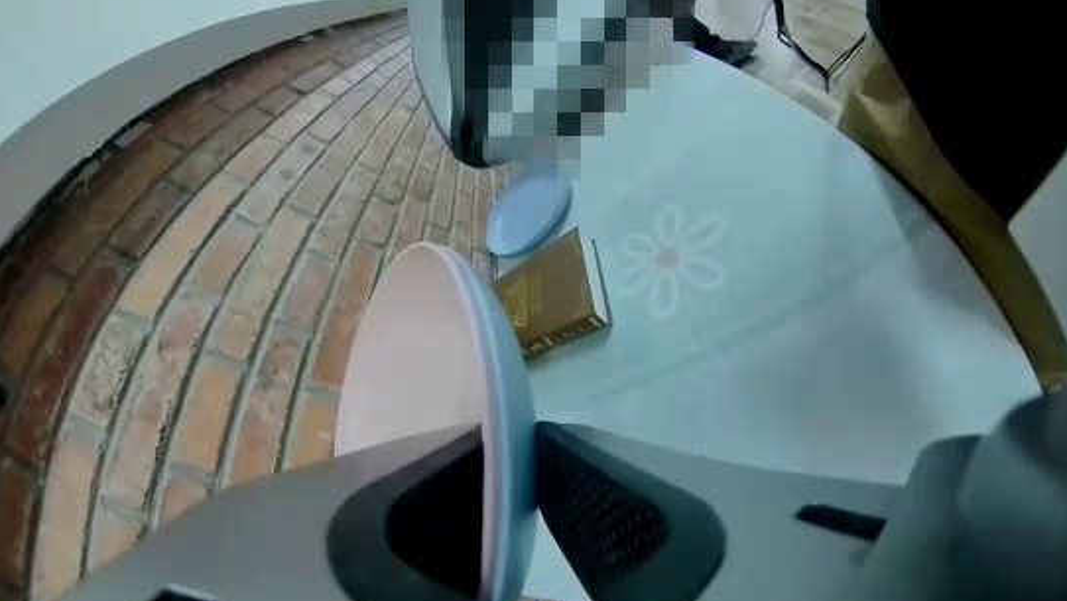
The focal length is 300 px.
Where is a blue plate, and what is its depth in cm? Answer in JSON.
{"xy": [532, 213], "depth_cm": 69.7}
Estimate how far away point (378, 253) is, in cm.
50.5
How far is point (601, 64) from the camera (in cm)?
7.7
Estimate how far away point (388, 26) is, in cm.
115.6
